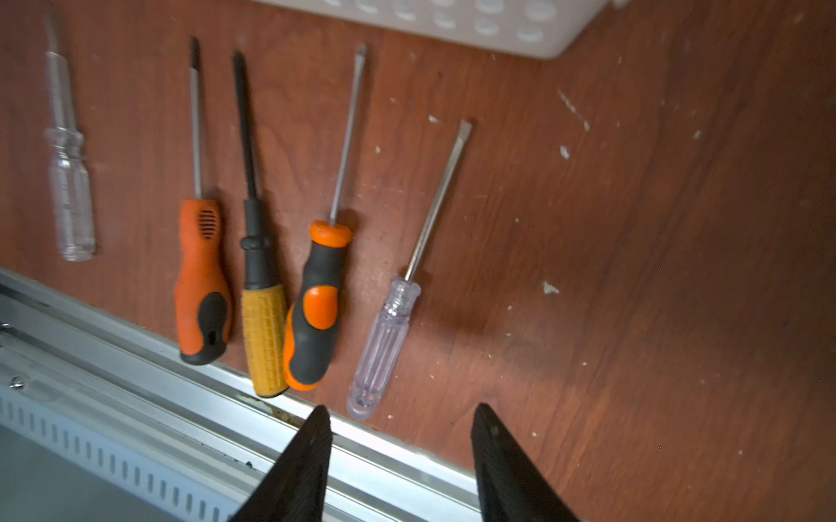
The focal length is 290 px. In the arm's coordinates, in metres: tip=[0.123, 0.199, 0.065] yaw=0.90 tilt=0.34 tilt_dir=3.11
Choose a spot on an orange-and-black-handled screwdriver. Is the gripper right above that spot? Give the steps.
Orange-and-black-handled screwdriver: at (201, 290)
Going straight down, the gripper lands at: (423, 336)
Offset right in the image: about -0.113 m
Offset up in the image: about 0.022 m
Image right, in the arm's axes = (cos(yaw), sin(yaw)) = (cos(0.90), sin(0.90)) = (0.622, 0.783)
Image up, in the arm's axes = (-sin(yaw), cos(yaw)) = (-0.783, 0.622)
Move = offset right * image right + offset up * image up = -0.113 * (0.622, 0.783) + 0.022 * (-0.783, 0.622) = (-0.088, -0.075) m
Goal = tip + move = (0.123, 0.199) + (-0.088, -0.075) = (0.035, 0.124) m
Distance to move = sqrt((-0.088)^2 + (-0.075)^2) = 0.116 m
Lined up (within 0.02 m)? 0.116 >= 0.02, so no
